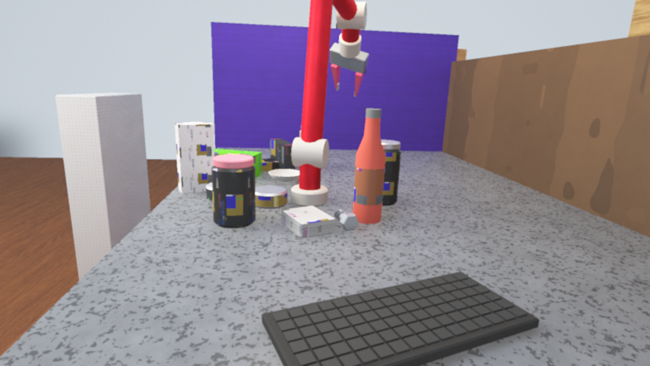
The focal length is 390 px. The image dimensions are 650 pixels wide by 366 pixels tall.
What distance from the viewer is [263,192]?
876 mm

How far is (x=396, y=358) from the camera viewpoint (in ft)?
1.25

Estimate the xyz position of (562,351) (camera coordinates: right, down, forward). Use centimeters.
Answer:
(25.9, 18.4, 42.1)

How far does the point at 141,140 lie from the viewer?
2.35 meters

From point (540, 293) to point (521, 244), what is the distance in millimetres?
190

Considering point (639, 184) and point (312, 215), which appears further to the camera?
point (639, 184)

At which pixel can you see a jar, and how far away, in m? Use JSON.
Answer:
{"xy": [233, 191], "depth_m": 0.722}

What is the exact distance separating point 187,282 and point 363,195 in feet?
1.25

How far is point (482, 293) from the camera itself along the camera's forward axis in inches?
19.97

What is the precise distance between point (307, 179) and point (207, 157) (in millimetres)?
274

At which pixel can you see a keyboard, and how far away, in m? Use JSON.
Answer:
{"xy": [396, 324], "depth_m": 0.430}

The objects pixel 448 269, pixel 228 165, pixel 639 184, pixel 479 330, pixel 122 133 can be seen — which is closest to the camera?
pixel 479 330

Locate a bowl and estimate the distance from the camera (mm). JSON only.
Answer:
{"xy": [284, 173], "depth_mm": 1182}

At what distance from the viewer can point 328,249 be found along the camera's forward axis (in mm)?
665

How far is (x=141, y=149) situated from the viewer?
7.689 feet

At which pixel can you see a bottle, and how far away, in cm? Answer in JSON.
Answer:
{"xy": [369, 172], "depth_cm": 77.1}

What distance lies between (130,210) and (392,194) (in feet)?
5.87

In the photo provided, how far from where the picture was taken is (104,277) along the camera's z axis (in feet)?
1.78

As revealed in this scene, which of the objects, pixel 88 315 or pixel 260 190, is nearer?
pixel 88 315

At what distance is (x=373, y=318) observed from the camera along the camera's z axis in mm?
440

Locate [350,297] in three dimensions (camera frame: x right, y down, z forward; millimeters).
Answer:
(31, 143, 483)
